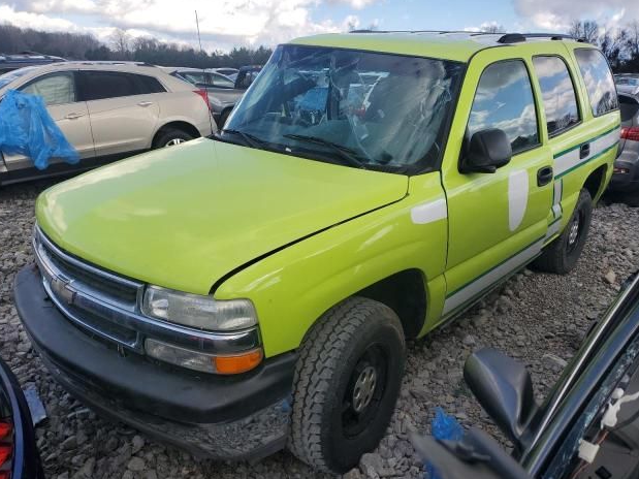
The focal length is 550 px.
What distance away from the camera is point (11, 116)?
6303 mm

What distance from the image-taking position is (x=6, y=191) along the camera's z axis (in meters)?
7.09

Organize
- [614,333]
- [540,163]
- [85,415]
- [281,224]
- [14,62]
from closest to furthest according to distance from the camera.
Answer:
[614,333], [281,224], [85,415], [540,163], [14,62]

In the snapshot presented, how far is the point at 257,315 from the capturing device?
6.30 feet

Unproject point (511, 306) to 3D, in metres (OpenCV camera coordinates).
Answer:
(1.43, 0.50, 4.14)

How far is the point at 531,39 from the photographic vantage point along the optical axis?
12.5ft

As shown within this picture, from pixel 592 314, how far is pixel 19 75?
264 inches

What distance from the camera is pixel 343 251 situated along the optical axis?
7.15 feet

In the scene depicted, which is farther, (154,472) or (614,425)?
(154,472)

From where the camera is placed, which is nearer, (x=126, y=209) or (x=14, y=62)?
(x=126, y=209)

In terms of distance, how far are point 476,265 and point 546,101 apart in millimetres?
1337

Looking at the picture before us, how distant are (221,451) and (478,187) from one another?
5.88ft

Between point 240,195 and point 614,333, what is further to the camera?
point 240,195

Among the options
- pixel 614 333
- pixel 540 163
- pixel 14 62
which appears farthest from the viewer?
pixel 14 62

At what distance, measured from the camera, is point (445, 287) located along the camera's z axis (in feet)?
9.33

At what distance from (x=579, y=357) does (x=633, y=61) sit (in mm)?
39105

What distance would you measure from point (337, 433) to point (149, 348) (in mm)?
840

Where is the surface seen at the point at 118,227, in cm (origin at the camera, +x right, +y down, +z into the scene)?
(-81, -5, 223)

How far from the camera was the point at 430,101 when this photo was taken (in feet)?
9.43

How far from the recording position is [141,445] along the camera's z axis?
2.65 meters

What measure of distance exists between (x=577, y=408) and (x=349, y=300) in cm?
119

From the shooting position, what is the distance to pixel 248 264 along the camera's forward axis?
196cm

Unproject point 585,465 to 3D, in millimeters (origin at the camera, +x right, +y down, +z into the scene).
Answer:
(628, 532, 1312)
